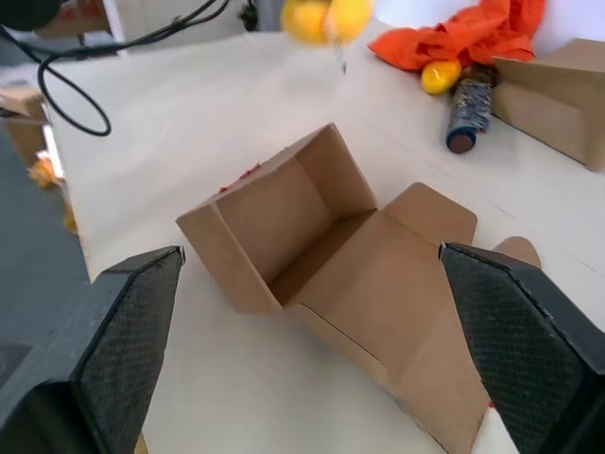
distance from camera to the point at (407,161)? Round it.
47 centimetres
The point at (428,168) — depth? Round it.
45 centimetres
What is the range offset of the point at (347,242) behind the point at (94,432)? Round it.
22 centimetres
